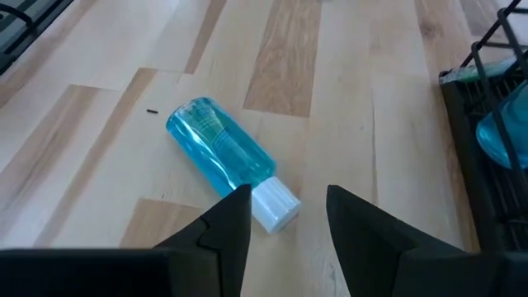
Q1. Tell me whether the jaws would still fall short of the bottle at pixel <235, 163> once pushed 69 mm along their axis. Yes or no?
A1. no

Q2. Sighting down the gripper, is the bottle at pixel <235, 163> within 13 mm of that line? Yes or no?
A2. no

